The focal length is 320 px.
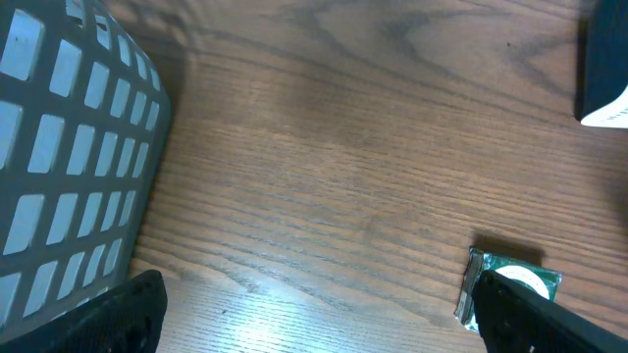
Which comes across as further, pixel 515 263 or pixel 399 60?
pixel 399 60

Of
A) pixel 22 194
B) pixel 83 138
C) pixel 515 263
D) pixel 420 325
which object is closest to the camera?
pixel 22 194

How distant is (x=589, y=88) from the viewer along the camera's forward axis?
272mm

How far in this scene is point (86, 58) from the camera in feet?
0.504

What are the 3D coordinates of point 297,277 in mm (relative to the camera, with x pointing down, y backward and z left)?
(87, -275, 17)

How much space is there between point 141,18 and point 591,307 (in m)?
0.476

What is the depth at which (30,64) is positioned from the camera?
124 millimetres

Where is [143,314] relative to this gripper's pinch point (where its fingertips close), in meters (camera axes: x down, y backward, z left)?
(0.004, 0.010, 0.046)

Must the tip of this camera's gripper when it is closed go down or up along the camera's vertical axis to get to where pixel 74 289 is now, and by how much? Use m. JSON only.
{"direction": "down", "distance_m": 0.034}

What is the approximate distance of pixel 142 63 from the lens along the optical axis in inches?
8.37

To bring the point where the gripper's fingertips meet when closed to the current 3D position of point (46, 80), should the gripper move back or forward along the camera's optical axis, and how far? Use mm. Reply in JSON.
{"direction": "forward", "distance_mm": 38}

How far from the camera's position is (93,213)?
191mm

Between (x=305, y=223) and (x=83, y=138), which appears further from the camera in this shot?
(x=305, y=223)

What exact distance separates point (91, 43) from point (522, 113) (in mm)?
321

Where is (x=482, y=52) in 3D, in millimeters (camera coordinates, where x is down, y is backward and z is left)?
(-113, -286, -149)

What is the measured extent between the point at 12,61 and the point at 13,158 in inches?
1.48

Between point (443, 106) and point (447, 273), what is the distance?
5.77 inches

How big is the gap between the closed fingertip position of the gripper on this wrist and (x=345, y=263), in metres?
0.187

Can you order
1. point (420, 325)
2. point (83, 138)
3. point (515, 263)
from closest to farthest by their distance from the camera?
point (83, 138), point (515, 263), point (420, 325)

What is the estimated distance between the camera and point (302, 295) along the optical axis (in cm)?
27.4

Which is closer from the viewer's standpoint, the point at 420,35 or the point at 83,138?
the point at 83,138

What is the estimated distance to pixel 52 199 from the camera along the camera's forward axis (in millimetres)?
153

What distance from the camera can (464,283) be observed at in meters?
0.273

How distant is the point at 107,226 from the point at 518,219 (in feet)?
1.059

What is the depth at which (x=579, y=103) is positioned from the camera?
0.926 feet

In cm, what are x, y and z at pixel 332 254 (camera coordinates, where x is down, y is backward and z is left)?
(6.7, -27.6, -1.3)

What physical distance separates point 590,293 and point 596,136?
137 mm
